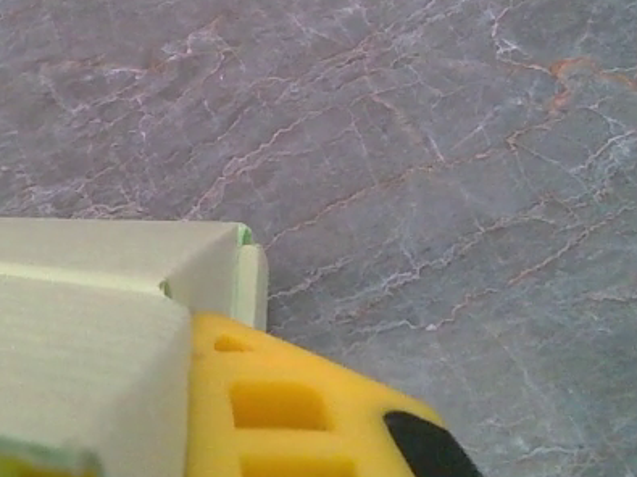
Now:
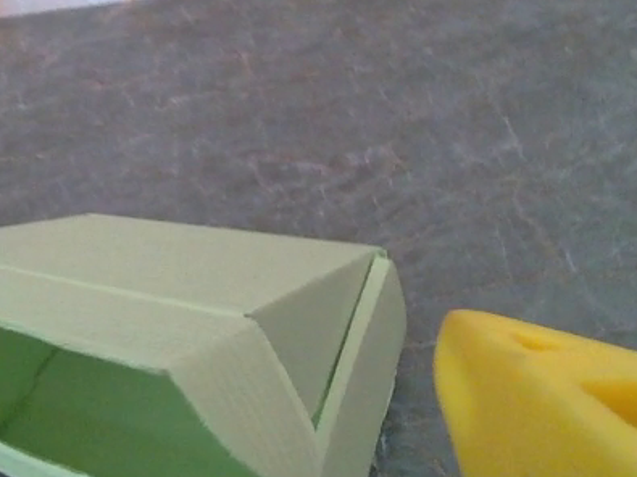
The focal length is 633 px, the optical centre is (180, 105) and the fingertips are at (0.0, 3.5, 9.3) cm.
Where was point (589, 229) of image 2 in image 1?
[450, 104]
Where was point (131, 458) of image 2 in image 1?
out of view
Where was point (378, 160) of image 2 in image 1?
[202, 49]
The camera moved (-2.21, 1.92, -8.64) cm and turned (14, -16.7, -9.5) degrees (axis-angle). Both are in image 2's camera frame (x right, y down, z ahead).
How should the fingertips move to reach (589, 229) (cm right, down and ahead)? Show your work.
In image 1: (450, 104)
Lens distortion: small
With the camera's turn undone = (450, 104) rotated by (-14, 16.7, 9.5) degrees = (707, 353)
Parallax in y = 353 - 229 = 124 px
Pixels from centre = 353 - 105 = 248 px
Depth = (focal length * move down - pixels from centre * move ahead) / parallax = (633 * 1.92 - 248 * (-8.64)) / 124 = (1215.36 - (-2142.72)) / 124 = 3358.08 / 124 = 27.1 cm
Right of the camera: about 17.7 cm
Down from the camera: about 5.4 cm
From the fingertips = (right, down, depth) - fingertips = (17.7, 5.4, 27.1) - (0.0, 3.5, 9.3) = (17.7, 1.9, 17.8) cm
Between the fingers? no
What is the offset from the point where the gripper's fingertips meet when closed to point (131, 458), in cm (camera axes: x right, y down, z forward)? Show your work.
In image 1: out of view, so can't triangulate
Depth by eye: about 23.9 cm
Right of the camera: about -1.9 cm
Down from the camera: about 13.5 cm
From the fingertips = (right, down, depth) - fingertips = (-1.9, 13.5, 23.9) - (0.0, 3.5, 9.3) = (-1.9, 10.0, 14.6) cm
Between the fingers? no
